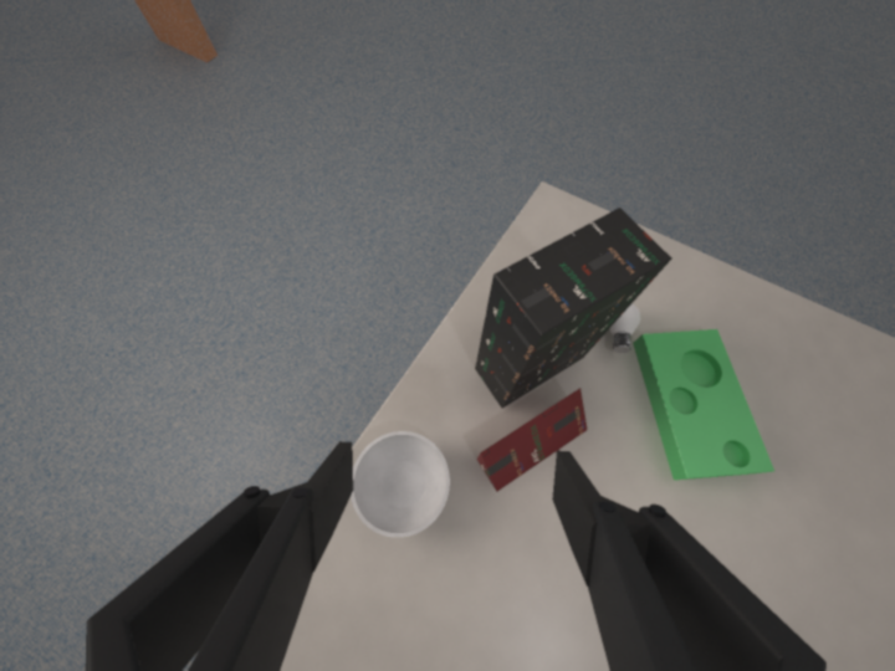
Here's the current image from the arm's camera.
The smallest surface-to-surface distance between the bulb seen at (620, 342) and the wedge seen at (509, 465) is 7 cm.
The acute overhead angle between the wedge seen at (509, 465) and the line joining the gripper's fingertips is 34°.
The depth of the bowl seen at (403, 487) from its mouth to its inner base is 3 cm.
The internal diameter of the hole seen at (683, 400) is 3 cm.
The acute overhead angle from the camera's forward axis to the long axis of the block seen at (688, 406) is 4°.
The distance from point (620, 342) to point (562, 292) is 19 cm.
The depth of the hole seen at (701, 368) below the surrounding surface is 1 cm.
